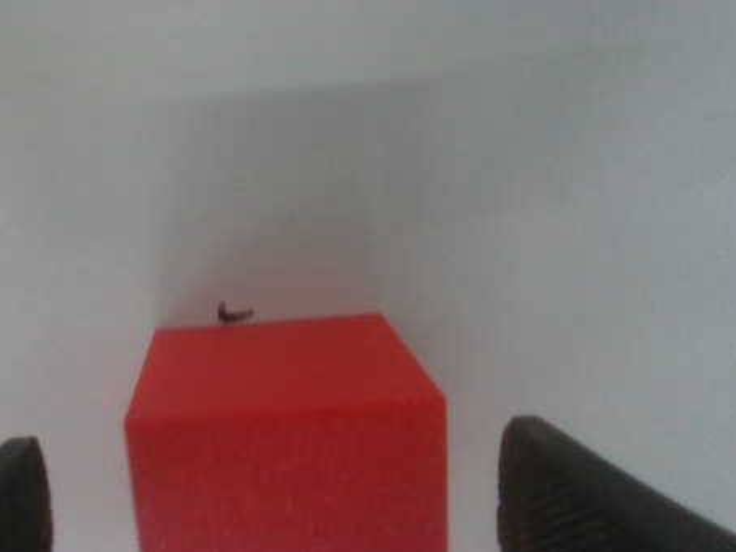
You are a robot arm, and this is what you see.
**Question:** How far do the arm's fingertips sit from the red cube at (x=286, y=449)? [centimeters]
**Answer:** 0.9 cm.

